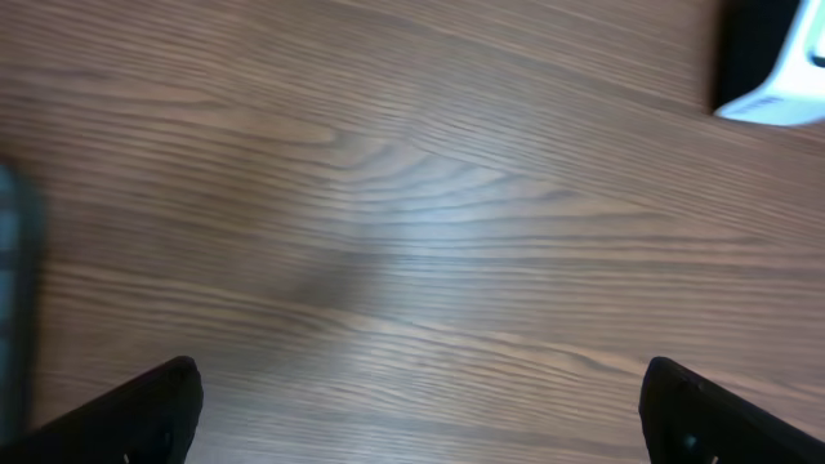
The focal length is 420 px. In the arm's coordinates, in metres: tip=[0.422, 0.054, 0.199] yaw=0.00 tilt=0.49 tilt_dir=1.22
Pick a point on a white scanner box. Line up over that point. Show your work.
White scanner box: pixel (771, 53)
Where the gripper would land: (359, 280)
Error right in the image ≈ 0.285 m
Error up in the image ≈ 0.166 m
Image right, in the arm's axes = (cos(yaw), sin(yaw)) = (cos(0.00), sin(0.00)) = (1.000, 0.000)
Image up, in the arm's axes = (-sin(yaw), cos(yaw)) = (0.000, 1.000)
Move = error right · image right + error up · image up = 0.285 · (1.000, 0.000) + 0.166 · (0.000, 1.000) = (0.285, 0.166) m
Goal = tip + move = (0.422, 0.054) + (0.285, 0.166) = (0.707, 0.220) m
Distance to move = √(0.285² + 0.166²) = 0.330 m
Already lined up (within 0.02 m)? 0.330 ≥ 0.02, so no
